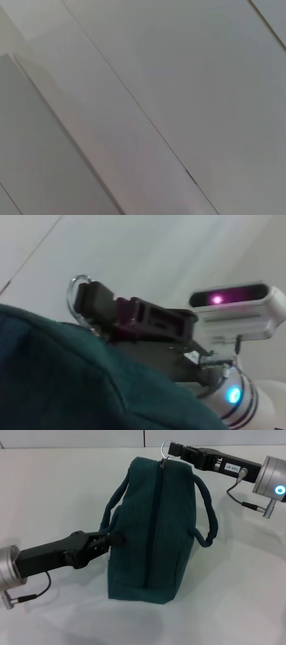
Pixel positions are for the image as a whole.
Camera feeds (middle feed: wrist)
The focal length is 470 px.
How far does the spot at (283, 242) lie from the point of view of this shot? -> 1.69 m.
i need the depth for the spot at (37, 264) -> 0.69 m.
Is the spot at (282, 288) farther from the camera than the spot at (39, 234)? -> Yes.
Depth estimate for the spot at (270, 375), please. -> 1.65 m.
